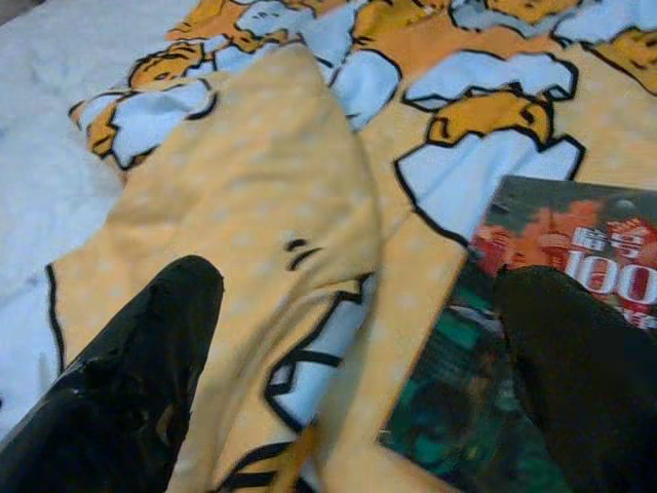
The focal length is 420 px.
A string stretched from the book at <467, 370> to the surface at <616, 274> would measure 9.5 cm.
A string stretched from the surface at <343, 261> to the surface at <519, 106> would measure 20.8 cm.
A string stretched from the surface at <517, 99> to the surface at <229, 370> would measure 30.3 cm.
A string stretched from the surface at <358, 16> to the surface at <375, 263> would measure 38.1 cm.
Of the surface at <343, 261> and the book at <467, 370>, the one sitting further away is the surface at <343, 261>.
Between the surface at <519, 106> and the surface at <358, 16>, the greater distance from the camera belongs to the surface at <358, 16>.
